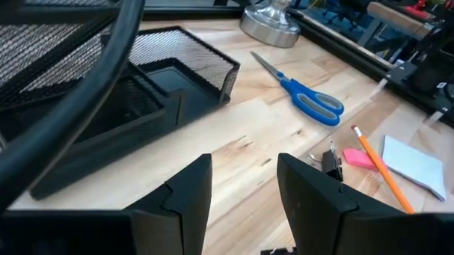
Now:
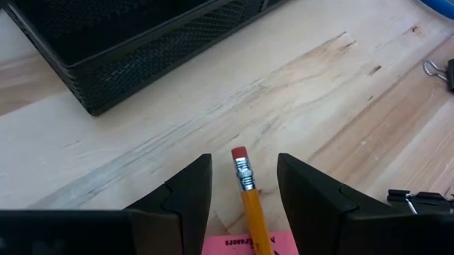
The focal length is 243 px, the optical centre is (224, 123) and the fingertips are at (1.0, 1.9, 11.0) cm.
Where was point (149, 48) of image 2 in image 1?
[94, 149]
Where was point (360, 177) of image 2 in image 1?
[245, 243]
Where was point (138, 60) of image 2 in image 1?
[85, 157]
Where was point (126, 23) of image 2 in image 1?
[76, 133]
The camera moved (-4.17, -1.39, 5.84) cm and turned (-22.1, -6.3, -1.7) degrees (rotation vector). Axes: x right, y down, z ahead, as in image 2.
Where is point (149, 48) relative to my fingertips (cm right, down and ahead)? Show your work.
In image 1: (94, 149)
Lens distortion: too large to triangulate
Estimated depth ≈ 10.4 cm
Right of the camera = (x - centre x) · depth / focal length = (149 - 224) · 10.4 / 243 = -3.2 cm
Down from the camera = (y - centre y) · depth / focal length = (48 - 123) · 10.4 / 243 = -3.2 cm
From the fingertips = (right, down, depth) - fingertips = (-3.2, -3.2, 10.4) - (1.0, 1.9, 11.0) = (-4.2, -5.1, -0.6) cm
Is that point where the fingertips would close? no
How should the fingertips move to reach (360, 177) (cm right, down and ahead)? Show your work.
In image 1: (245, 243)
Lens distortion: small
Corrected for the turn = (245, 243) rotated by (22.1, 6.3, 1.7) degrees = (267, 142)
Shift in x = 267 - 360 = -93 px
Pixels from centre = 267 - 224 = 43 px
Depth = (focal length · move right - pixels from centre · move ahead) / shift = (243 · (-4.17) - 43 · 5.84) / (-93) = (-1013.31 - 251.12) / (-93) = -1264.43 / (-93) = 13.6 cm
Right of the camera = (x - centre x) · depth / focal length = (360 - 224) · 13.6 / 243 = 7.6 cm
Down from the camera = (y - centre y) · depth / focal length = (177 - 123) · 13.6 / 243 = 3.0 cm
From the fingertips = (right, down, depth) - fingertips = (7.6, 3.0, 13.6) - (1.0, 1.9, 11.0) = (6.6, 1.1, 2.6) cm
Is that point where the fingertips would close? no
